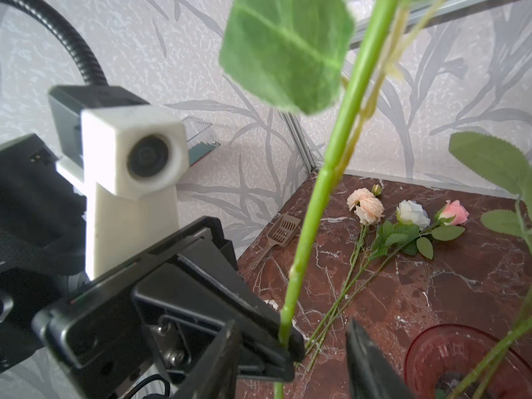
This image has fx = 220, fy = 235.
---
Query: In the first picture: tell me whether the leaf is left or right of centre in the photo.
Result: right
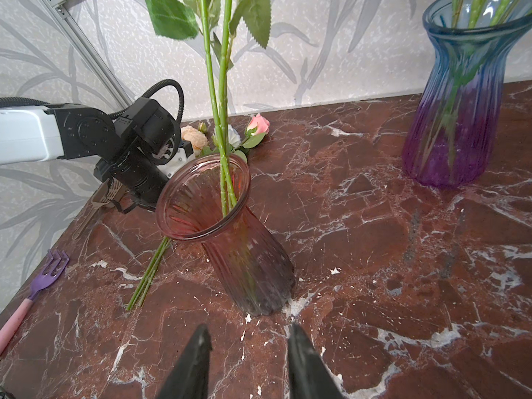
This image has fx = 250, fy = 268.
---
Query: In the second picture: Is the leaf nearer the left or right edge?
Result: left
